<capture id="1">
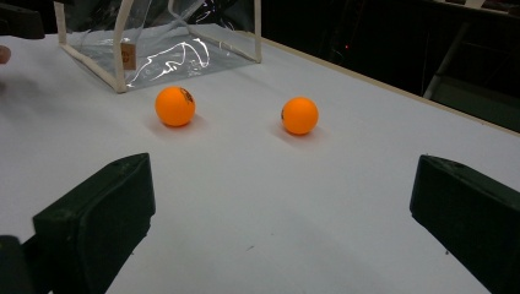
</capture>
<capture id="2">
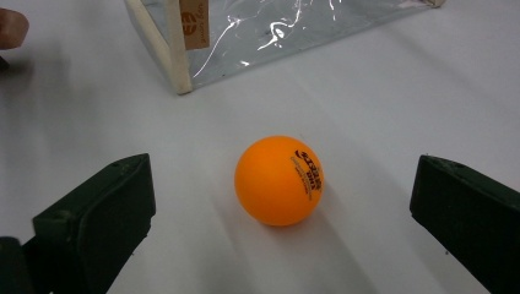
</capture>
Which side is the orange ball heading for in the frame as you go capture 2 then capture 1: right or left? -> Left
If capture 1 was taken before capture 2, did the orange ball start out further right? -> No
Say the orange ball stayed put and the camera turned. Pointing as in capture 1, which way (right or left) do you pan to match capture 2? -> Left
